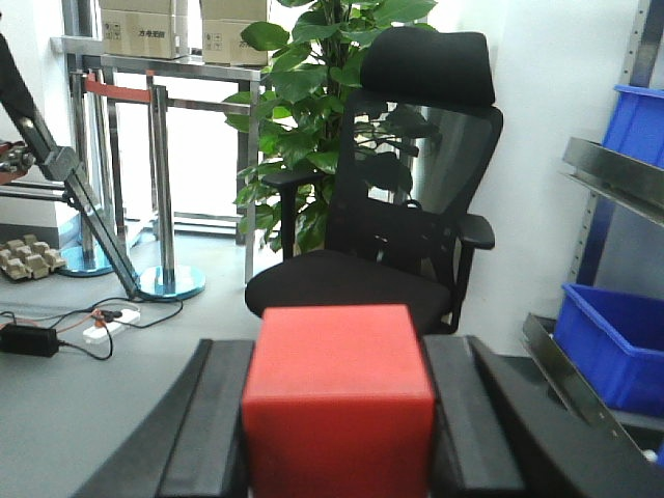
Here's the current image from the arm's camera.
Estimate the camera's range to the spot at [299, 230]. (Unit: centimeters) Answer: It's roughly 203 centimeters from the lens.
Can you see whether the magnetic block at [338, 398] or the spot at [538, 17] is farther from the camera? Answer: Probably the spot at [538, 17].
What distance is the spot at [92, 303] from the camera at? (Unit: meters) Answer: The camera is 2.16 meters from the spot at [92, 303].
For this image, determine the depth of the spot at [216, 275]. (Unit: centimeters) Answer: I'd say 251 centimeters.
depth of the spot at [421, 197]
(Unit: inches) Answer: Looks like 62 inches.
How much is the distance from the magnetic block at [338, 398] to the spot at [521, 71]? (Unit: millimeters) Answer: 1573 millimeters
